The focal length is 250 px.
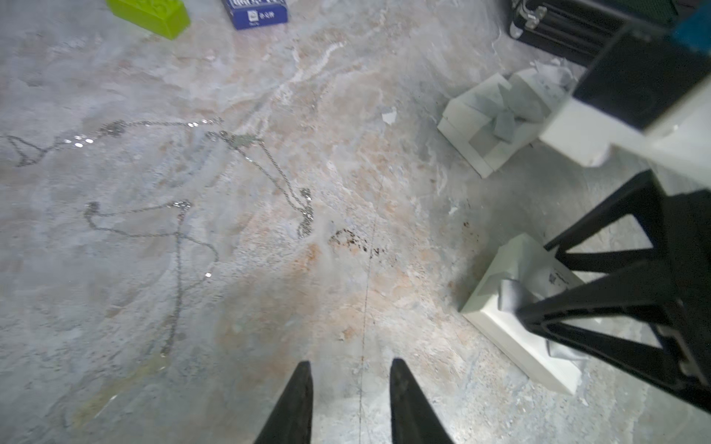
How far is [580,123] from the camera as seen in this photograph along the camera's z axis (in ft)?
0.368

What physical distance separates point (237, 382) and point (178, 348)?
0.143 feet

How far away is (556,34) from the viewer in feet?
1.094

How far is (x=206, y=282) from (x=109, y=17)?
0.914 feet

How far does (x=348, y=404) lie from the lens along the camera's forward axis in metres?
0.165

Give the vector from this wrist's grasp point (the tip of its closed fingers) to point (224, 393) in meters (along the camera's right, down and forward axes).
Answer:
(-0.079, 0.047, 0.061)

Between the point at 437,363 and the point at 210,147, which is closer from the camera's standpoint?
the point at 437,363

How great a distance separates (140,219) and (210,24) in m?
0.214

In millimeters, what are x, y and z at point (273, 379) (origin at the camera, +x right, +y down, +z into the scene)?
(-50, 93, 163)

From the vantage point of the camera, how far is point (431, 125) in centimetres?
26.8

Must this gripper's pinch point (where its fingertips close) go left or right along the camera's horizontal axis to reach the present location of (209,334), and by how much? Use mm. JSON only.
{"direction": "left", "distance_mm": 94}

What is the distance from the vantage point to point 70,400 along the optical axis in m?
0.143

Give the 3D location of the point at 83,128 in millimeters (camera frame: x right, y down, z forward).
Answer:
(-217, -75, 202)

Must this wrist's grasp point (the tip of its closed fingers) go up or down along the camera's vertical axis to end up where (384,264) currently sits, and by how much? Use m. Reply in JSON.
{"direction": "up", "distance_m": 0.022}

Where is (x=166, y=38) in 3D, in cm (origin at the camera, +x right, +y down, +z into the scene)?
(-18.4, -17.7, 25.0)

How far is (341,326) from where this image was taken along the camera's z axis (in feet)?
0.594

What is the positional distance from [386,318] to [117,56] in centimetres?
32.9

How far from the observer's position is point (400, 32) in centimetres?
31.8

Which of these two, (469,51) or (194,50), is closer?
(194,50)

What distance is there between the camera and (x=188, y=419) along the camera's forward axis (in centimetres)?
14.8

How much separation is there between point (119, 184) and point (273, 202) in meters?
0.115

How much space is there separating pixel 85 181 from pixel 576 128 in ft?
1.023

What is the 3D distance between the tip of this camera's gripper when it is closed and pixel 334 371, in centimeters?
8.7

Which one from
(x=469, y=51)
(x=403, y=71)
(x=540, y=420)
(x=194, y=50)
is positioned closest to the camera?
(x=540, y=420)

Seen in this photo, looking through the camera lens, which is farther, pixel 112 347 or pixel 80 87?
pixel 80 87

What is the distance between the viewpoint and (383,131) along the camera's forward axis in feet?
0.832

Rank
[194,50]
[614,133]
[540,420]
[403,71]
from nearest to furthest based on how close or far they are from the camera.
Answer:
1. [614,133]
2. [540,420]
3. [194,50]
4. [403,71]
